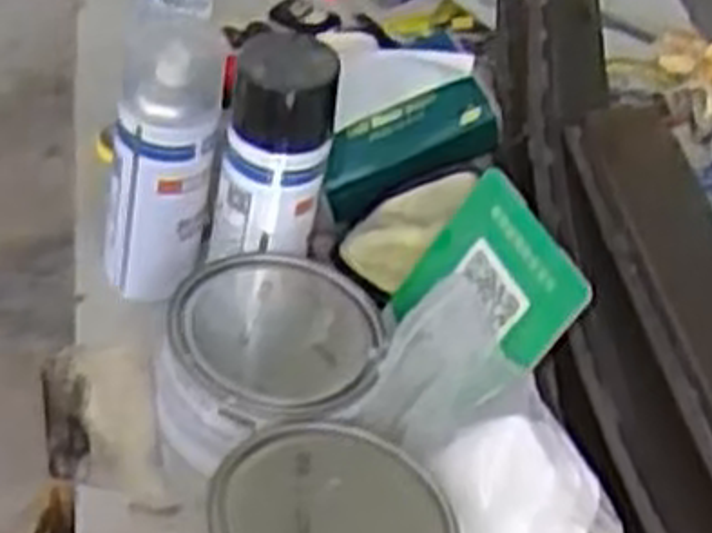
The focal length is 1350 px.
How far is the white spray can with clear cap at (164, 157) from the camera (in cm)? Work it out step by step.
Opposite edges: (180, 15), (143, 302)
Real size ≈ 18.9 cm
Apparent size = √((180 - 143)² + (302 - 15)²) = 289 px
Depth = focal length × real size / apparent size = 1350 × 18.9 / 289 = 88.3 cm
